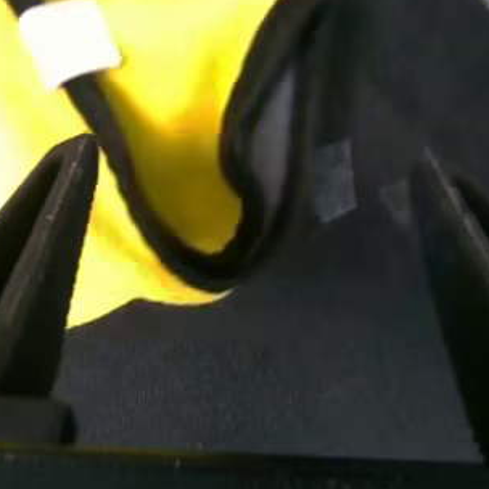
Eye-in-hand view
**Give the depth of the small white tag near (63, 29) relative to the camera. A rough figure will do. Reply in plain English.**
Looking through the camera, the small white tag near (63, 29) is about 15 cm away.

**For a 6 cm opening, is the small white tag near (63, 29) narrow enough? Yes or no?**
Yes

